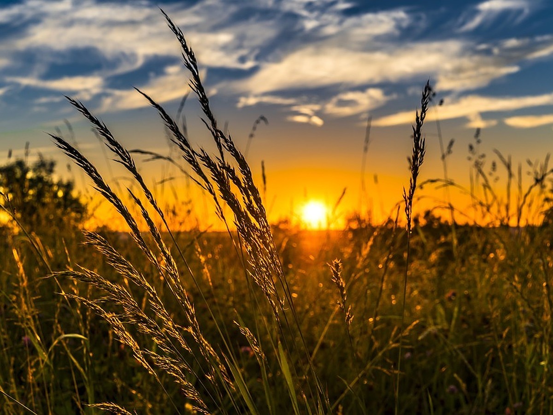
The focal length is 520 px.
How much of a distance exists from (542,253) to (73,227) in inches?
183

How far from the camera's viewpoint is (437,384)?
319cm

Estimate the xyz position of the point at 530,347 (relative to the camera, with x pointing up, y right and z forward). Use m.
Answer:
(-0.75, 1.36, 2.79)

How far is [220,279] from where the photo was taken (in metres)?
4.21

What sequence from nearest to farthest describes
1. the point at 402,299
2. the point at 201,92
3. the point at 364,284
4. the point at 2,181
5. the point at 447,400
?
1. the point at 201,92
2. the point at 447,400
3. the point at 364,284
4. the point at 402,299
5. the point at 2,181

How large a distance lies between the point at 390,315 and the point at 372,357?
3.03 feet

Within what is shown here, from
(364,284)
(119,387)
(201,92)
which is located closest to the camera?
(201,92)

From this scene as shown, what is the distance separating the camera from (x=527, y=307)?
2.72 metres

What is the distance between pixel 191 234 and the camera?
4.36m

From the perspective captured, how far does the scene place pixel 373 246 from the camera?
4984 millimetres

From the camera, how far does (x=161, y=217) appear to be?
48.4 inches

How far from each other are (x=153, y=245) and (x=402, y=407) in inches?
80.5

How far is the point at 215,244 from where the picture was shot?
629cm

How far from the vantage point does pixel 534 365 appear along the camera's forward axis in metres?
2.83

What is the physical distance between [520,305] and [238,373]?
2.23m

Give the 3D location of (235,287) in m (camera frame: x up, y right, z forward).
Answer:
(-0.68, -0.34, 4.39)

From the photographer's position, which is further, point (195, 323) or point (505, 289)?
point (505, 289)

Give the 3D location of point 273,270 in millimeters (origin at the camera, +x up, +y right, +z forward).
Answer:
(-149, -6, 1228)

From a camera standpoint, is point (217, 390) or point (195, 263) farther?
point (195, 263)

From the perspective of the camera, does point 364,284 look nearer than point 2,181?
Yes

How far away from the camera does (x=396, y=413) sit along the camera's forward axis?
1401 mm

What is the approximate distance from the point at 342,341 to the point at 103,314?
7.27 ft

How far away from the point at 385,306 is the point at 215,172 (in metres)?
3.35
